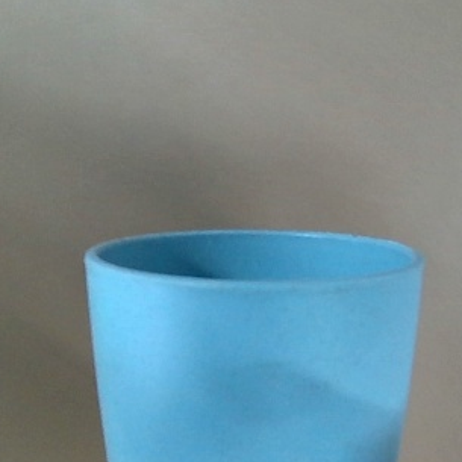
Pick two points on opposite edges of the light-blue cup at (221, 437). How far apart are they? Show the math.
Actual span ≈ 6.6 cm
Edges: (105, 437), (400, 437)
Span in pixels = 400 - 105 = 295 px
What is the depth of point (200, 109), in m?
0.356
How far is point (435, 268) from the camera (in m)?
0.343
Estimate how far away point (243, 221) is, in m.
0.362
